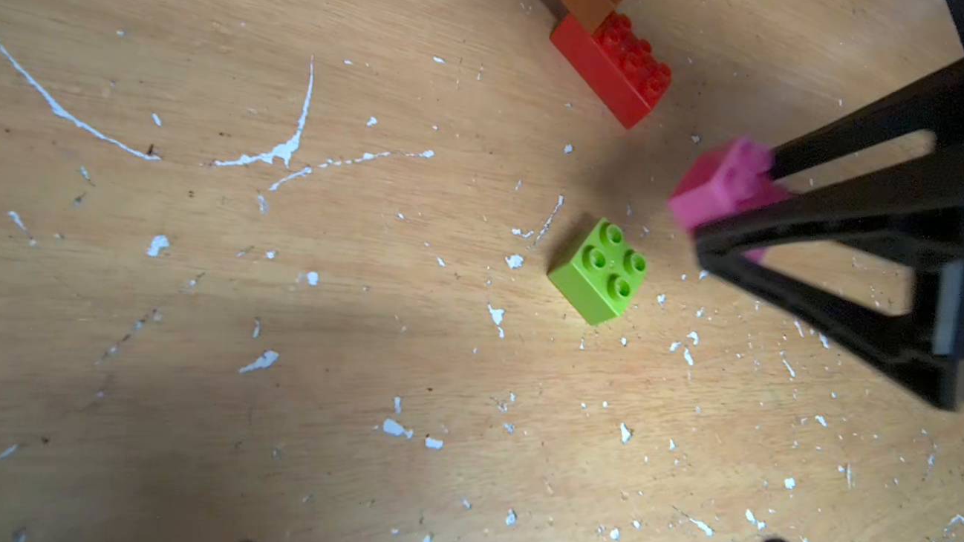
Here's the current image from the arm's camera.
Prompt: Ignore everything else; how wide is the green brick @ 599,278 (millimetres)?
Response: 35 millimetres.

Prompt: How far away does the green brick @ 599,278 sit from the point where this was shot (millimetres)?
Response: 215 millimetres.

